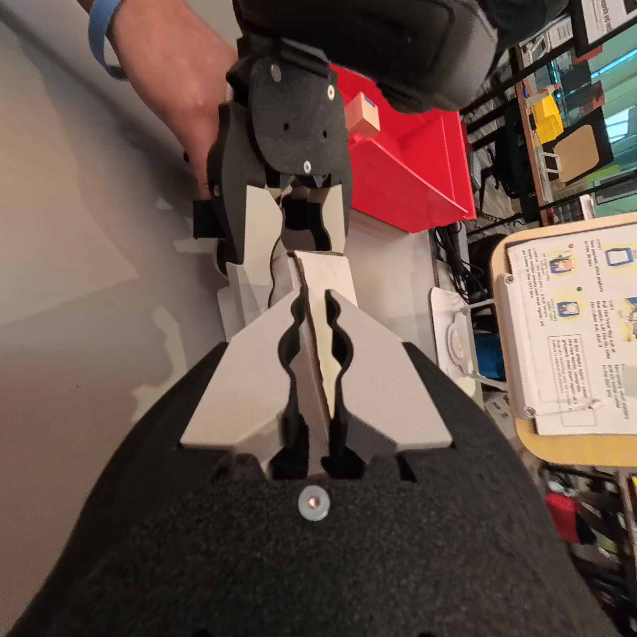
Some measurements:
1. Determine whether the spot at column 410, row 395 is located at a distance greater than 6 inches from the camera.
no
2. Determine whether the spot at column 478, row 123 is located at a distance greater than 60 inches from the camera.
yes
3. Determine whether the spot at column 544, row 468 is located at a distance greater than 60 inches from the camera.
yes
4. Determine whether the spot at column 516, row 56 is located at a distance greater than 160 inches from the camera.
no
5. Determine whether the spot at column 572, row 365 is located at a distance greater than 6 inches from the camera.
yes
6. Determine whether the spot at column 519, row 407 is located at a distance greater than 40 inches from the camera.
no
